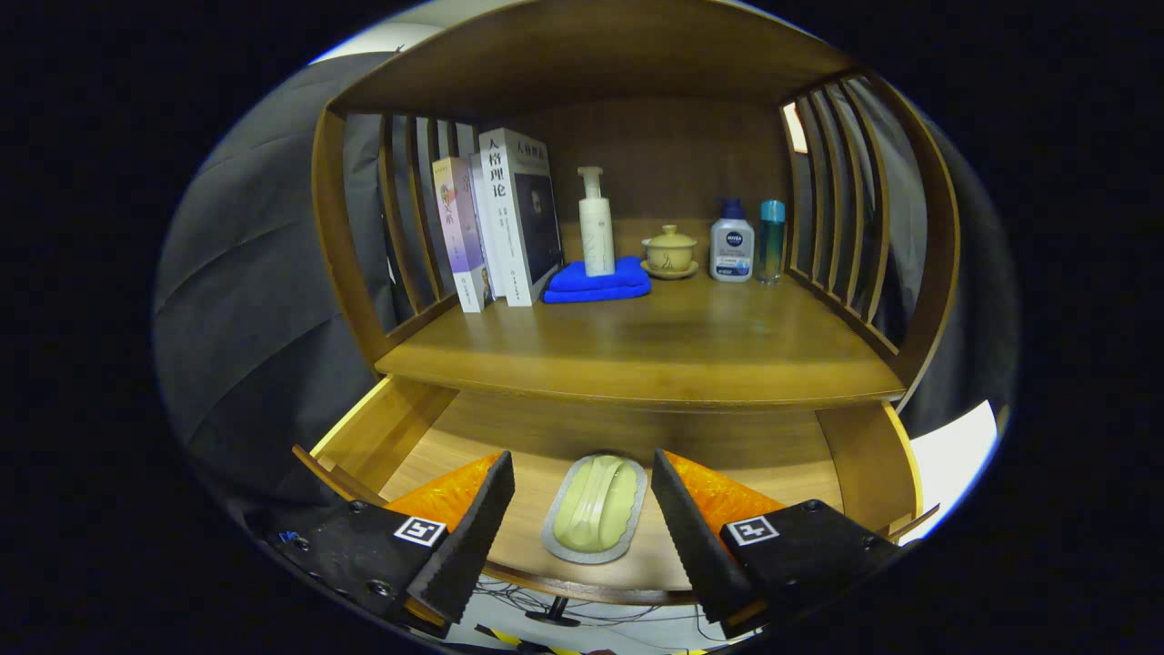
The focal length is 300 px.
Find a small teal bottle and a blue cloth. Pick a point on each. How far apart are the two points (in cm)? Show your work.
Small teal bottle: at (769, 257), depth ≈ 36.2 cm
Blue cloth: at (571, 287), depth ≈ 36.9 cm
Offset in the image plane ≈ 29.2 cm
Depth offset = 36.9 − 36.2 = 0.7 cm
Straight-line distance = √(offset in the image plane² + depth offset²) = √(29.2² + 0.7²) = 29.2 cm
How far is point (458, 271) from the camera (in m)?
0.349
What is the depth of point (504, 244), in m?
0.338
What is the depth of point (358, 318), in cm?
24.9
